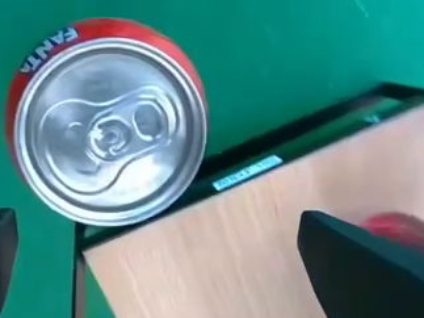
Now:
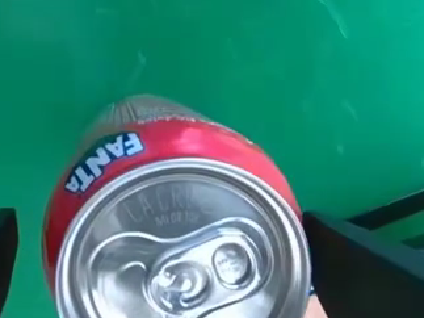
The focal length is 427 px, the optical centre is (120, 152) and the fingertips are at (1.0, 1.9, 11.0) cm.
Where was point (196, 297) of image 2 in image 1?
[122, 148]
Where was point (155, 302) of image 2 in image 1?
[91, 153]
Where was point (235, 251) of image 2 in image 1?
[150, 110]
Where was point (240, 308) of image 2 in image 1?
[156, 156]
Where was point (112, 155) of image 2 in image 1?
[54, 43]
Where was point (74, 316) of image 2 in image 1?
[31, 167]
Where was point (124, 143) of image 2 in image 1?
[64, 34]
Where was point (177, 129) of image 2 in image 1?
[105, 23]
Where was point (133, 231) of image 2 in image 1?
[73, 98]
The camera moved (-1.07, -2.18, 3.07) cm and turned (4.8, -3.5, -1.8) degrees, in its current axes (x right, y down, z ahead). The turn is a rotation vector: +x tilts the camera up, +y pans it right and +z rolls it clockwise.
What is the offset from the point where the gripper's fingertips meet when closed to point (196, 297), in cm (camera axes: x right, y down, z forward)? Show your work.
Match in image 1: (122, 148)
Lens distortion: small
Without the rotation = (122, 148) rotated by (-4.8, 3.5, 1.8) degrees = (148, 184)
Shift in y = 184 − 297 = -113 px
Pixels from centre = 184 − 152 = 32 px
Depth = (focal length × move down − pixels from centre × move ahead) / shift = (427 × (-2.18) − 32 × 3.07) / (-113) = (-930.86 − 98.24) / (-113) = -1029.1 / (-113) = 9.1 cm
Right of the camera = (x − centre x) × depth / focal length = (196 − 120) × 9.1 / 427 = 1.6 cm
Down from the camera = (y − centre y) × depth / focal length = (297 − 152) × 9.1 / 427 = 3.1 cm
From the fingertips = (right, down, depth) − fingertips = (1.6, 3.1, 9.1) − (1.0, 1.9, 11.0) = (0.6, 1.2, -1.9) cm
If I closed now, would that point be between the fingertips? yes
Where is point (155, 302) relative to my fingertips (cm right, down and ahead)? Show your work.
Match in image 1: (91, 153)
Lens distortion: small
Without the rotation = (91, 153) rotated by (-4.8, 3.5, 1.8) degrees = (117, 188)
Shift in y = 188 − 302 = -114 px
Pixels from centre = 188 − 152 = 36 px
Depth = (focal length × move down − pixels from centre × move ahead) / shift = (427 × (-2.18) − 36 × 3.07) / (-114) = (-930.86 − 110.52) / (-114) = -1041.38 / (-114) = 9.1 cm
Right of the camera = (x − centre x) × depth / focal length = (155 − 120) × 9.1 / 427 = 0.7 cm
Down from the camera = (y − centre y) × depth / focal length = (302 − 152) × 9.1 / 427 = 3.2 cm
From the fingertips = (right, down, depth) − fingertips = (0.7, 3.2, 9.1) − (1.0, 1.9, 11.0) = (-0.3, 1.3, -1.9) cm
If I closed now, would that point be between the fingertips? yes
